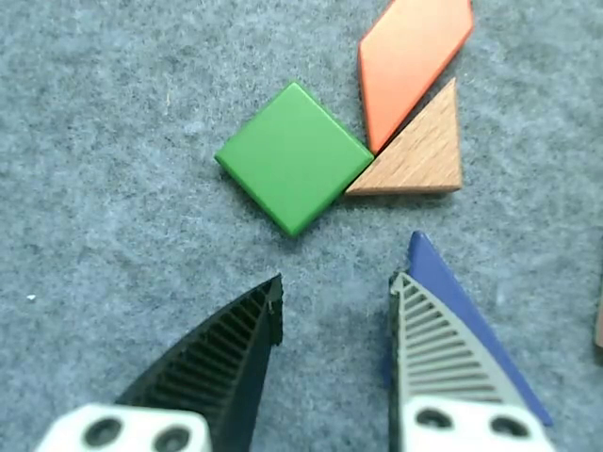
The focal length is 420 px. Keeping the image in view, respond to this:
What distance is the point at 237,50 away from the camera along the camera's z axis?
14.1 centimetres

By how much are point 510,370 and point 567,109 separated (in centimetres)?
8.3

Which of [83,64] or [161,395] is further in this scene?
[83,64]

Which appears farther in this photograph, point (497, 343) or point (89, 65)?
point (89, 65)

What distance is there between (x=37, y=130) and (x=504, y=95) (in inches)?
6.02

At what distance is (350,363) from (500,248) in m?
0.059

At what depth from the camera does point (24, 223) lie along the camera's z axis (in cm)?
13.9

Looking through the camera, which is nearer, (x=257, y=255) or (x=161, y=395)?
(x=161, y=395)

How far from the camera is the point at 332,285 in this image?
13.4 centimetres

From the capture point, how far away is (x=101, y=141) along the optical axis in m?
0.140

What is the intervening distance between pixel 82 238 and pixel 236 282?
5.2 centimetres

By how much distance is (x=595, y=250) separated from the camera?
0.131 meters

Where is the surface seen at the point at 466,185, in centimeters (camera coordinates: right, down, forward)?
(5.2, -1.2, 13.5)

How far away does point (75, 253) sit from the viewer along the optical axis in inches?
5.40

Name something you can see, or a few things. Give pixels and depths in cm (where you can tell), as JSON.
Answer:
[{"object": "orange parallelogram", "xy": [414, 56], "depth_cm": 12.9}, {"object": "dark blue triangle", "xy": [471, 321]}, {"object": "green square", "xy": [294, 156], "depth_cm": 12.8}, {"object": "wooden triangle", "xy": [419, 152], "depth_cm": 12.7}]

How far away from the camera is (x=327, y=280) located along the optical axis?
0.134 metres

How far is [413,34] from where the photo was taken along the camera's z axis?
130 mm

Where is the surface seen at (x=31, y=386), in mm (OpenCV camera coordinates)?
(-85, 51, 134)
